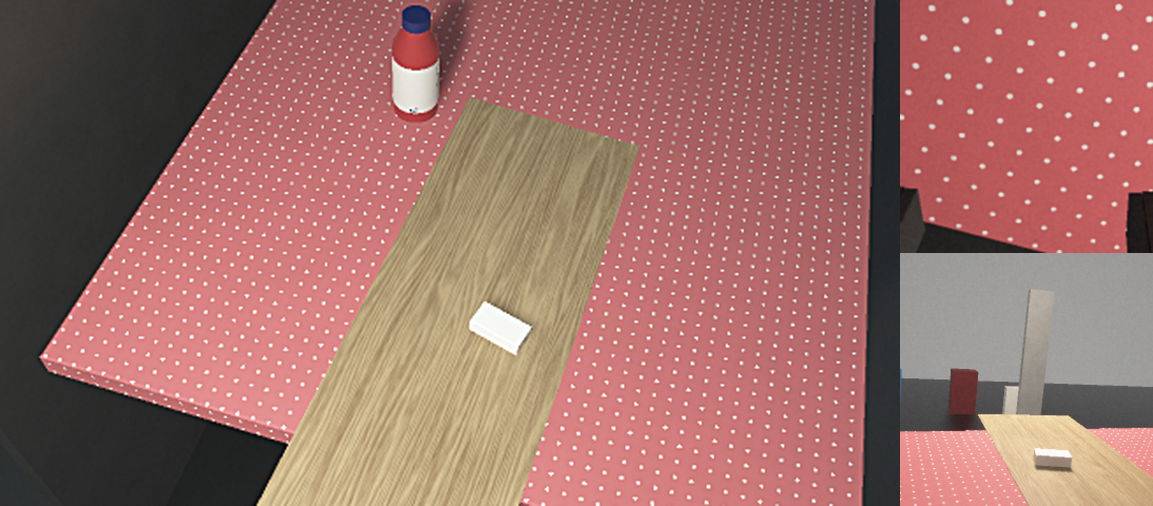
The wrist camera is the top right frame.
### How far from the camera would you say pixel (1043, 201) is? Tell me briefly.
Seen from the camera, pixel (1043, 201) lies at a depth of 0.267 meters.

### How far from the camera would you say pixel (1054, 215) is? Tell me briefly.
Seen from the camera, pixel (1054, 215) lies at a depth of 0.272 meters.

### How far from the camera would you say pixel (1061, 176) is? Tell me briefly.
Seen from the camera, pixel (1061, 176) lies at a depth of 0.257 meters.

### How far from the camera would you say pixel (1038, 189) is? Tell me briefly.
Seen from the camera, pixel (1038, 189) lies at a depth of 0.262 meters.

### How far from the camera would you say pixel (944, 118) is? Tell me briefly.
Seen from the camera, pixel (944, 118) lies at a depth of 0.241 meters.

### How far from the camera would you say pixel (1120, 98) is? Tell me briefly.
Seen from the camera, pixel (1120, 98) lies at a depth of 0.228 meters.

